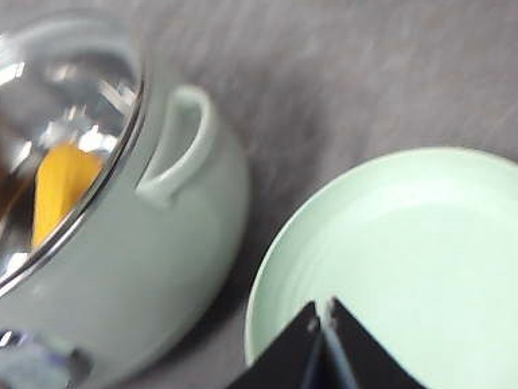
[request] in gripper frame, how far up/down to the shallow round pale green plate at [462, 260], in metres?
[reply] down: 0.089
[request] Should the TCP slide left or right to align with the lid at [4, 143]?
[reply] left
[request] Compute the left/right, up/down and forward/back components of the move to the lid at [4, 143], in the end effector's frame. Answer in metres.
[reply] left: 0.244, down: 0.057, forward: 0.336
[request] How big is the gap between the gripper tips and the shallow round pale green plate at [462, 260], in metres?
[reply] 0.235
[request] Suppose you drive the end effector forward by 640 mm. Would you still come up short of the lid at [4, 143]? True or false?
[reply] false
